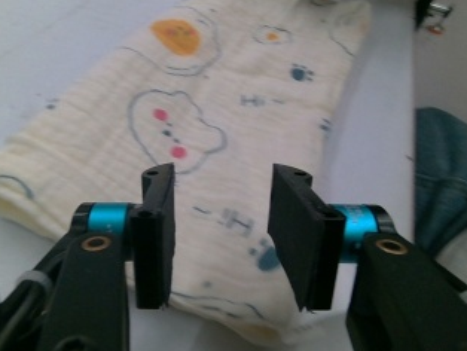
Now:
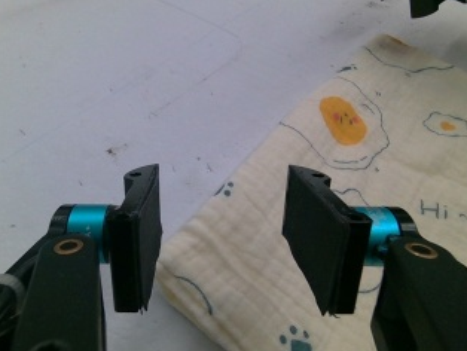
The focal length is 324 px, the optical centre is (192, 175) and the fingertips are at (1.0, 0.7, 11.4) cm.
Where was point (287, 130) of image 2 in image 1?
[126, 51]
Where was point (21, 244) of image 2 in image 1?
out of view
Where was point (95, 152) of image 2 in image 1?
out of view
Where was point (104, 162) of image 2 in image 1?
out of view
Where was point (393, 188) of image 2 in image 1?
[219, 89]
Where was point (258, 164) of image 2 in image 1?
[93, 81]
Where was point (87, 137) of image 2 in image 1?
out of view
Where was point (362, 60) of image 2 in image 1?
out of view
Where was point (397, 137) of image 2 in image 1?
[228, 49]
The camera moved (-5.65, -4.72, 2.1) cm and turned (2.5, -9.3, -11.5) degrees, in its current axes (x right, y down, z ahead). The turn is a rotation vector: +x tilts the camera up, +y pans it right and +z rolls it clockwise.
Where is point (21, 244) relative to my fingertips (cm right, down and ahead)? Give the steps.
Match in image 1: out of view, so can't triangulate
Depth ≈ 15.3 cm
Right of the camera = (x − centre x) × depth / focal length = (21 − 192) × 15.3 / 324 = -8.1 cm
Down from the camera = (y − centre y) × depth / focal length = (244 − 175) × 15.3 / 324 = 3.3 cm
From the fingertips = (right, down, depth) − fingertips = (-8.1, 3.3, 15.3) − (1.0, 0.7, 11.4) = (-9.1, 2.6, 3.9) cm
Between the fingers? no
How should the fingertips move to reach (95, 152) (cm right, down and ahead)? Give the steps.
Match in image 1: out of view, so can't triangulate
Depth ≈ 19.2 cm
Right of the camera = (x − centre x) × depth / focal length = (95 − 192) × 19.2 / 324 = -5.7 cm
Down from the camera = (y − centre y) × depth / focal length = (152 − 175) × 19.2 / 324 = -1.4 cm
From the fingertips = (right, down, depth) − fingertips = (-5.7, -1.4, 19.2) − (1.0, 0.7, 11.4) = (-6.7, -2.1, 7.8) cm
Between the fingers? no
